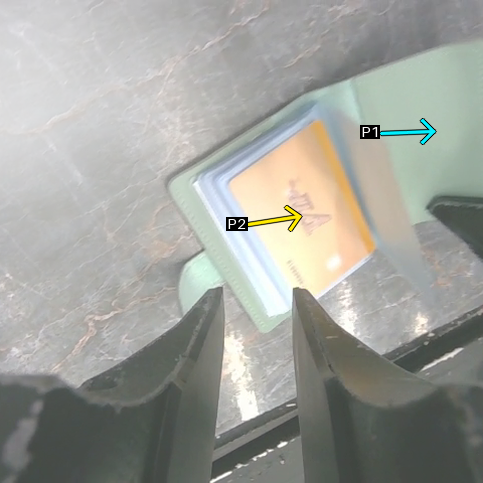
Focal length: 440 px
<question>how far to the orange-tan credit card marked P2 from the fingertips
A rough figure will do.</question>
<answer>8 cm</answer>
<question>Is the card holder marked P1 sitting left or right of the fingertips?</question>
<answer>Right</answer>
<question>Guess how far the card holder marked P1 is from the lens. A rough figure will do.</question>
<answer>22 cm</answer>
